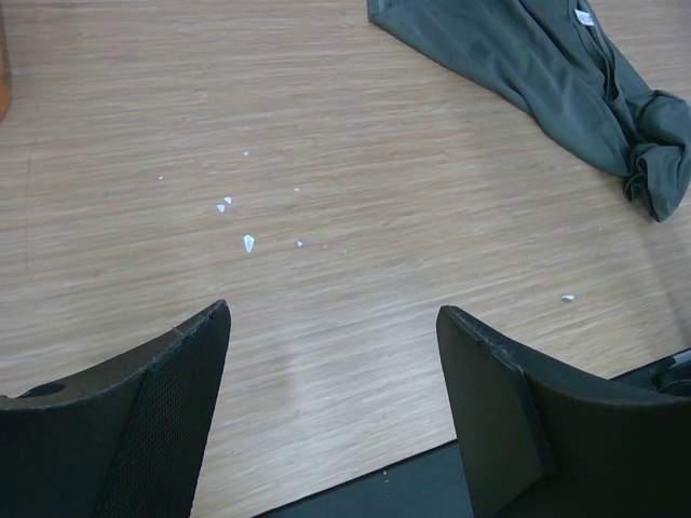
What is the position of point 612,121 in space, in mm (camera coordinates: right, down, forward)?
(328, -172, 516)

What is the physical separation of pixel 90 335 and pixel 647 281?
58.5 cm

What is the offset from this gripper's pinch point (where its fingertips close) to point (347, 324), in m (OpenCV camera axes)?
(0.004, 0.040, 0.242)

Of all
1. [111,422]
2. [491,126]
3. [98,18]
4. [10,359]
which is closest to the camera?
[111,422]

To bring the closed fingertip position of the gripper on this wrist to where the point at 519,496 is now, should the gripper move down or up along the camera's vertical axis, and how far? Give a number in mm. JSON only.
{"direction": "down", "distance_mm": 30}

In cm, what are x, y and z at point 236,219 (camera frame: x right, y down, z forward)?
(-10.0, -3.8, 38.9)

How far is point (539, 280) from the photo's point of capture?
45.8cm

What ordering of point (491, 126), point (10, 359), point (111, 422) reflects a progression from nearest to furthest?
point (111, 422) < point (10, 359) < point (491, 126)

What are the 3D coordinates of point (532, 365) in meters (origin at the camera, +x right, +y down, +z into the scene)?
(0.040, 0.023, 0.091)

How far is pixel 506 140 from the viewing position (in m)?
0.492

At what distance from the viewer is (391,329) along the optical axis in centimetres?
40.1

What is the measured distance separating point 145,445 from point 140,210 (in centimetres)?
32.8

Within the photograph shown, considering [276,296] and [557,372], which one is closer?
[557,372]

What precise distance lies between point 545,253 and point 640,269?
0.436 ft

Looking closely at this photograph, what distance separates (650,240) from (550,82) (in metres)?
0.228

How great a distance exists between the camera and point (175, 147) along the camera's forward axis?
390mm

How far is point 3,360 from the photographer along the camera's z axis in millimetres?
317

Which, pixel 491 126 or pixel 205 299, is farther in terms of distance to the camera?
pixel 491 126

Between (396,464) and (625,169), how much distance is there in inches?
17.33

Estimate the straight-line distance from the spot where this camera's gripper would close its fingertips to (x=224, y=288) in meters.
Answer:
0.245

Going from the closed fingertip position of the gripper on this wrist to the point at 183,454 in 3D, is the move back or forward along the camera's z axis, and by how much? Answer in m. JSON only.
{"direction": "back", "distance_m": 0.046}

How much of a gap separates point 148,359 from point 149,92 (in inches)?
15.02

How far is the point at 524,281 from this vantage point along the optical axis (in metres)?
0.452

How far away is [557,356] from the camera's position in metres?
0.441

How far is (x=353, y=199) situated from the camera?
424 millimetres

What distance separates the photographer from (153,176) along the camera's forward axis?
0.379 meters

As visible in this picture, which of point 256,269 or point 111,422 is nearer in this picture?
point 111,422
